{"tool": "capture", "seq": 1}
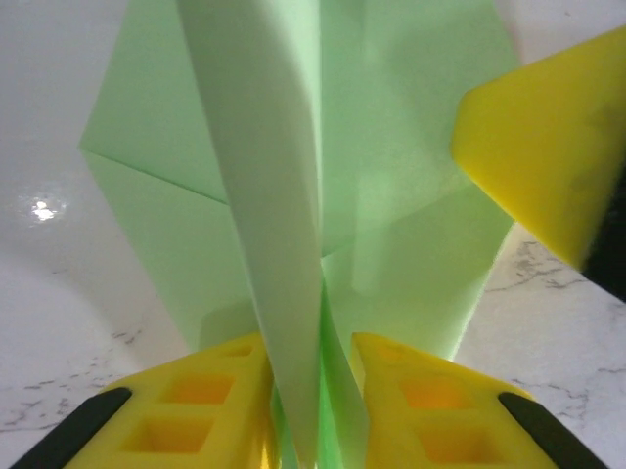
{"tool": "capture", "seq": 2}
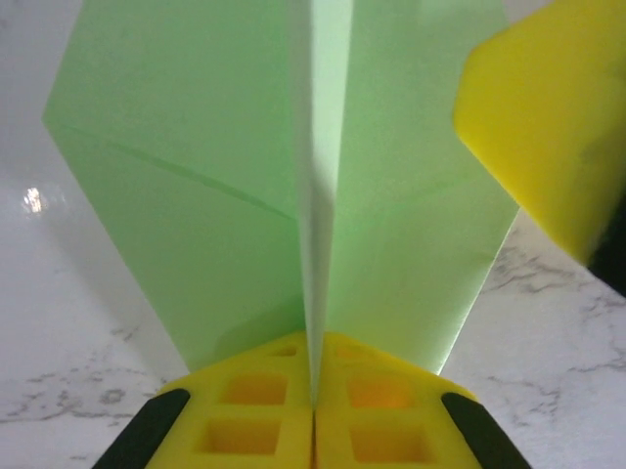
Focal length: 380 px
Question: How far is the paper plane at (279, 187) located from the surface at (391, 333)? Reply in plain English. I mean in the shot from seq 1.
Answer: Roughly 0.047 m.

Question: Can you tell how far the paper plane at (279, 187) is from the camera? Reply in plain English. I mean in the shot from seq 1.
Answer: Around 0.085 m.

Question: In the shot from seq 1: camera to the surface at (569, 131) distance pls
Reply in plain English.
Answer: Depth: 0.056 m.

